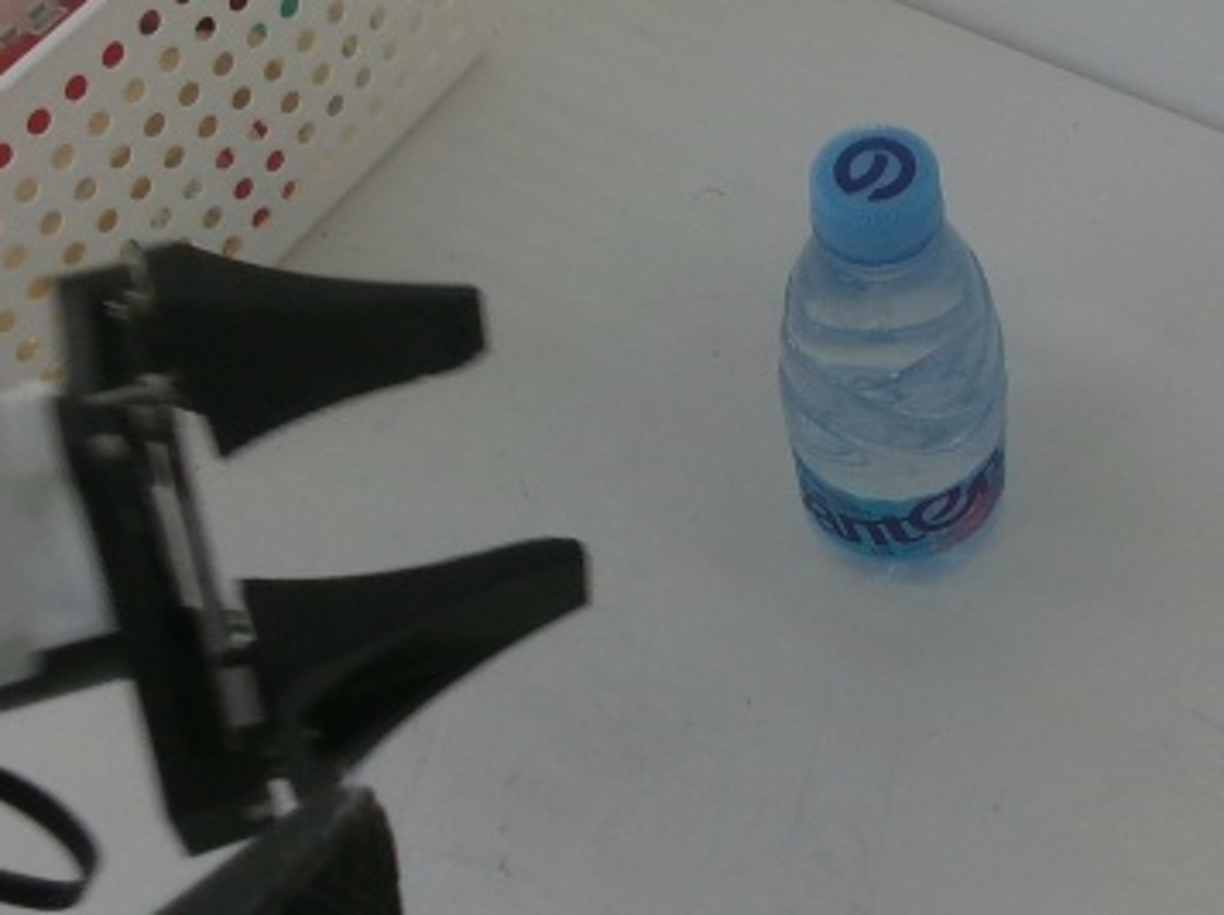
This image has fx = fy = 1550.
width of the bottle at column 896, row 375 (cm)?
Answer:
Probably around 6.1 centimetres.
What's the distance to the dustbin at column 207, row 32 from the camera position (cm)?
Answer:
It's 50.4 centimetres away.
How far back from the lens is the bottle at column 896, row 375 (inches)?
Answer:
Around 16.0 inches.
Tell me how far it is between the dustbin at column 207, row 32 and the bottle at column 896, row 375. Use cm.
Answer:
Around 26.4 centimetres.
